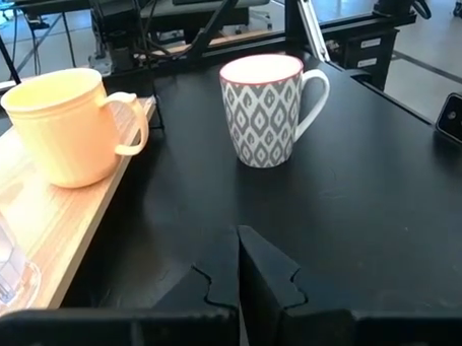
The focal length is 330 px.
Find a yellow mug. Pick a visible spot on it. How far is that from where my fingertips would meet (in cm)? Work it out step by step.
Where the fingertips would meet: at (237, 243), depth: about 11.0 cm
Yellow mug: at (70, 124), depth: about 26.9 cm
Ahead = object depth - fingertip depth = 26.9 - 11.0 = 15.9 cm
Right of the fingertips: about -12.2 cm
Down from the fingertips: about -7.0 cm
Straight-line distance = sqrt(ahead^2 + right^2 + down^2) = sqrt(15.9^2 + (-12.2)^2 + (-7.0)^2) = 21.2 cm
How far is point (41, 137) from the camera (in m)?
0.27
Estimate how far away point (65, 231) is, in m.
0.27
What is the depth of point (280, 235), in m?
0.29
